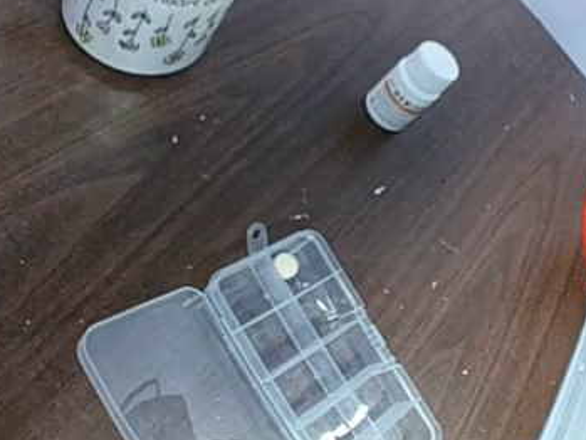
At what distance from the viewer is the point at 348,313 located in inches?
11.12

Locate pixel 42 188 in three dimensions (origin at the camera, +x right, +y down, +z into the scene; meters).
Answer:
(-0.113, -0.012, 0.238)

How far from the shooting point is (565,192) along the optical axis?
17.05 inches

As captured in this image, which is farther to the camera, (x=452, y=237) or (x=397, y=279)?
(x=452, y=237)

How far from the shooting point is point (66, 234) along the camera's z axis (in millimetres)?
236

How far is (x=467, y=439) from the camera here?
0.290 m

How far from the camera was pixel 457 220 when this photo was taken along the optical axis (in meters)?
0.355

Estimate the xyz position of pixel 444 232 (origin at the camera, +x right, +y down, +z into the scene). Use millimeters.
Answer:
(94, 8, 345)

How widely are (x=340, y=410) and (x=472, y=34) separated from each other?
0.352m

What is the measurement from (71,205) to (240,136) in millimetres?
101

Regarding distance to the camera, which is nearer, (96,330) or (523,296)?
(96,330)

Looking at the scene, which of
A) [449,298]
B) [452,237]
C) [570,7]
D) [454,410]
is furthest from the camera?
[570,7]

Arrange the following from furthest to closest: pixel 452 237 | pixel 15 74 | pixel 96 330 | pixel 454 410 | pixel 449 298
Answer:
pixel 452 237 → pixel 449 298 → pixel 454 410 → pixel 15 74 → pixel 96 330

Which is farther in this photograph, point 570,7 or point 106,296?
point 570,7

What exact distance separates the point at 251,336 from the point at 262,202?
72mm

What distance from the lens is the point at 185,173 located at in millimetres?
276

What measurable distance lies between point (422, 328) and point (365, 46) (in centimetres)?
19.9

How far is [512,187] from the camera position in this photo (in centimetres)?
39.9

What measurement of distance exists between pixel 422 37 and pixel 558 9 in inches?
11.07

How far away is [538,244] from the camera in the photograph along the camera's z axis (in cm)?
38.7

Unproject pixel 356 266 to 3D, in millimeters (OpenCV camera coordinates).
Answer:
(34, 25, 303)

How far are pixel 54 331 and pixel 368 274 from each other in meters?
0.165

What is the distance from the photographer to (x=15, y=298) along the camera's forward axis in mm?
214
